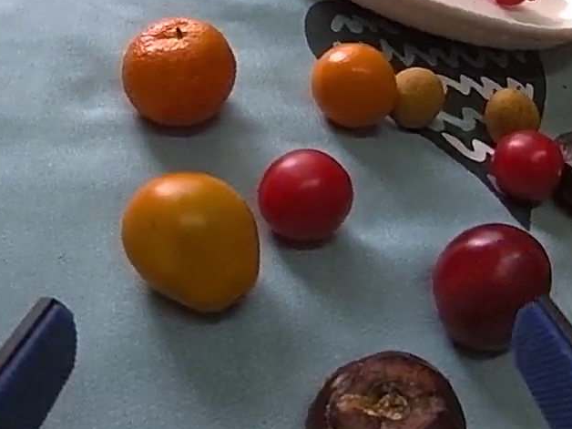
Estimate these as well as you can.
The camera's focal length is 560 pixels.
Determine whether the yellow tomato near (x=189, y=240) must move left or right to become horizontally centred in the image.
Answer: Right.
In this gripper camera view, is the yellow tomato near (x=189, y=240) too wide to fit between fingers that open to 0.03 m?
Answer: Yep.
which direction does the yellow tomato near (x=189, y=240) need to be dragged to reach the dark red plum, right or left?
Answer: Right.
